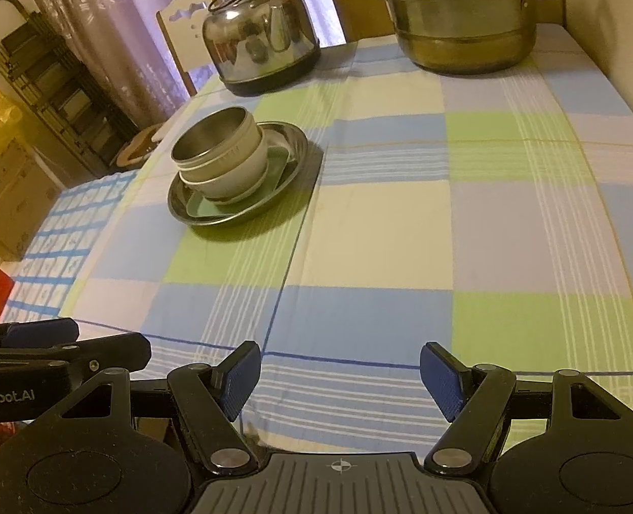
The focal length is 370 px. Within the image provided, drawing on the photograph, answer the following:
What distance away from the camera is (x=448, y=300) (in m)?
0.318

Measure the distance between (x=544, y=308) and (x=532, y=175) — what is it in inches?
6.75

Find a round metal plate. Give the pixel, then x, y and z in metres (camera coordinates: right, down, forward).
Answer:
(299, 158), at (-0.024, -0.131, 0.492)

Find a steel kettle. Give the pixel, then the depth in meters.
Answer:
[261, 40], 0.629 meters

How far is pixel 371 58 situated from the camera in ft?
2.207

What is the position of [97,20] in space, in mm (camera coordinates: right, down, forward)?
(-1274, -1337, 1584)

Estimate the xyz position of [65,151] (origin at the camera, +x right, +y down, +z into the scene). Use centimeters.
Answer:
(-149.5, -62.3, 182.6)

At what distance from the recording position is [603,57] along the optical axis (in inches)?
17.39

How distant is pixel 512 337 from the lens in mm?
276

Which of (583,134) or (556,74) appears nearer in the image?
(583,134)

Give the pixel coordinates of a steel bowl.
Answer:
(215, 139)

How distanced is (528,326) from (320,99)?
51.0cm

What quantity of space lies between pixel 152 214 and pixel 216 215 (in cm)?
14.4

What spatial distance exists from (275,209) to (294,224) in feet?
0.149

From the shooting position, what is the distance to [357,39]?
760 mm

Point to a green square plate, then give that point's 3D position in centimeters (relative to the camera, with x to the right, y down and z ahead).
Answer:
[200,207], at (-16.7, -7.1, 52.5)

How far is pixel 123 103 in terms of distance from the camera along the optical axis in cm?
211.4

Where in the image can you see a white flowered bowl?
[245, 174]

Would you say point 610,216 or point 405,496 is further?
point 610,216

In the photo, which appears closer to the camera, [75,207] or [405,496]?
[405,496]

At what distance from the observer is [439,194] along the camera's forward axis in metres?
0.399

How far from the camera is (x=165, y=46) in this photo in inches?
65.98
